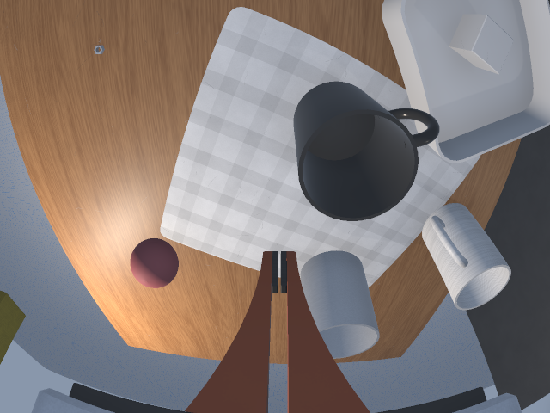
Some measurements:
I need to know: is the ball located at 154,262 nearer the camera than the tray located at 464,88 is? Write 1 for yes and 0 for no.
0

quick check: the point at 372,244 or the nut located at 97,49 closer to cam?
The nut located at 97,49 is closer.

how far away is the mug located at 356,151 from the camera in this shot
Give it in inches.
The mug located at 356,151 sits about 10.9 inches away.

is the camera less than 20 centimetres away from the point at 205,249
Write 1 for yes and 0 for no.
0

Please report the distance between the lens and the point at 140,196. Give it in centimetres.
32.2 centimetres.

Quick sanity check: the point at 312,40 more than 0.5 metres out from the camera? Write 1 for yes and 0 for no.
0

